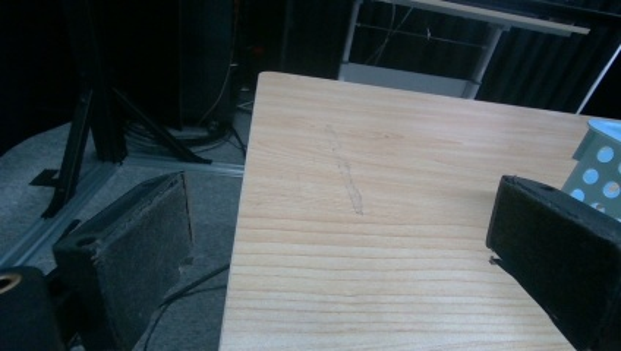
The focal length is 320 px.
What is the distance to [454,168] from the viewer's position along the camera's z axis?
0.309m

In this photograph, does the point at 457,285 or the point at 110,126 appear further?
the point at 110,126

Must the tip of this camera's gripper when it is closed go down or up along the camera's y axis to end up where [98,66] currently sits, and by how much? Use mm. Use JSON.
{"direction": "up", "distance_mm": 329}

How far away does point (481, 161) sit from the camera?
13.05 inches

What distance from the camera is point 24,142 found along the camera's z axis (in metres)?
1.142

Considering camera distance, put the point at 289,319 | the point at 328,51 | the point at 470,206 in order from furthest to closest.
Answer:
the point at 328,51
the point at 470,206
the point at 289,319

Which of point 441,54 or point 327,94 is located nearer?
point 327,94

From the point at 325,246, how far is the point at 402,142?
19.0 centimetres

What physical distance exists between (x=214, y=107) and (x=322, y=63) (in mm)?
605

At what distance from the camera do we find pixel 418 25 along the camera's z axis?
153.2 cm

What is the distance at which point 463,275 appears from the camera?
18.9cm

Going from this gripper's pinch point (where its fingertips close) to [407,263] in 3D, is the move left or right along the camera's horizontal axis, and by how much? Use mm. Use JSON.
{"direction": "right", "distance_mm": 49}

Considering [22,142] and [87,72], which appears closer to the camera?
[87,72]

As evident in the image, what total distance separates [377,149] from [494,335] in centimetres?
19.4

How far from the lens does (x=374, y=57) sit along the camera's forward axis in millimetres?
1607

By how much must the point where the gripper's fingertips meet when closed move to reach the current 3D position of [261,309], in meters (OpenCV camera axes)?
(-0.033, 0.056, 0.036)

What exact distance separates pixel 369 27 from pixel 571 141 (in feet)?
4.180

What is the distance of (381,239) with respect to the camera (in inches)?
8.14

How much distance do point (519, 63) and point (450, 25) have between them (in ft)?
1.520

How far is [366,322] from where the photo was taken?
0.152 meters

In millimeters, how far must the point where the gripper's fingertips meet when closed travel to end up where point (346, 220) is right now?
107

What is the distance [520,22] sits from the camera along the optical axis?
1.052 metres

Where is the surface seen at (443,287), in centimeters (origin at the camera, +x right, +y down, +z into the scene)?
(7.5, 6.3, 17.9)

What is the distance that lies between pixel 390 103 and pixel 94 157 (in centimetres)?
110.8

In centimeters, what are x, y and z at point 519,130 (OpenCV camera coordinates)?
(29.0, -6.3, 43.9)

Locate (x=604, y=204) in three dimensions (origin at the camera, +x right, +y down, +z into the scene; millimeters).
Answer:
(189, 18, 203)

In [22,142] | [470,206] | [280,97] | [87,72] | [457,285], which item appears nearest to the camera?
[457,285]
